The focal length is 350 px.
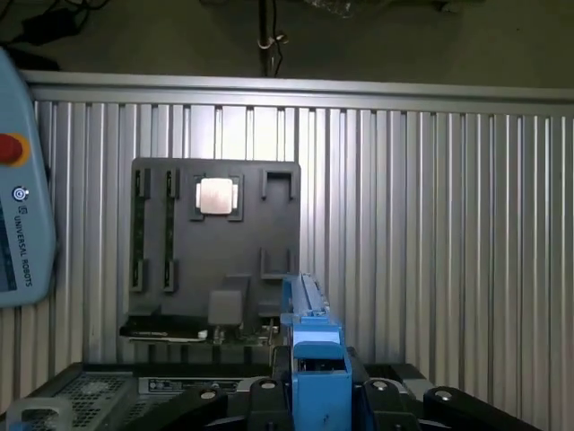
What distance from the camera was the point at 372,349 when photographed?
17.69 inches

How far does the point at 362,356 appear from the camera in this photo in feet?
1.47

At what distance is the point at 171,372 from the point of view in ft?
1.36

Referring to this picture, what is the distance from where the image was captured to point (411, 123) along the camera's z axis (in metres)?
0.46

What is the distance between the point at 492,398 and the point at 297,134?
42.9 cm

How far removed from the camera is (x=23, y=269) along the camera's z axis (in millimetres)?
390

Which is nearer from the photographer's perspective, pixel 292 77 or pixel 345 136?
pixel 345 136

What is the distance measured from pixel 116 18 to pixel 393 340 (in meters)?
1.41

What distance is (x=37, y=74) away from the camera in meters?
0.42

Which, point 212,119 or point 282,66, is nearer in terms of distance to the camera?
point 212,119

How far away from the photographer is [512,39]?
4.436ft

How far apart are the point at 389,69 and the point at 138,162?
3.768 ft

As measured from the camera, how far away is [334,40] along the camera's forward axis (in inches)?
50.69

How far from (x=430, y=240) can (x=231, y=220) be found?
25.4 centimetres

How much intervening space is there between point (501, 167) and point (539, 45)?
1281 millimetres

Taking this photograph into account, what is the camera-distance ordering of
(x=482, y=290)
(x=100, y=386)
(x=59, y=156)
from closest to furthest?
1. (x=100, y=386)
2. (x=59, y=156)
3. (x=482, y=290)

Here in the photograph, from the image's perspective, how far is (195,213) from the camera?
419 millimetres

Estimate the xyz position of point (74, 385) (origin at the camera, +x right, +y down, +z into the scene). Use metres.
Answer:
(-0.232, 0.182, 0.382)

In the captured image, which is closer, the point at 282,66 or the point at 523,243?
the point at 523,243

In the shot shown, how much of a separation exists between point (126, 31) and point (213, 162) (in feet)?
3.73

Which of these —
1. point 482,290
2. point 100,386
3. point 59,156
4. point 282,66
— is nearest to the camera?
point 100,386

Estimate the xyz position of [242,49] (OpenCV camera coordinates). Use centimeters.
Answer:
(-16.0, -62.1, 128.4)

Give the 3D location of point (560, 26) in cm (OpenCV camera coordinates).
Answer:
(106.6, -75.2, 136.4)
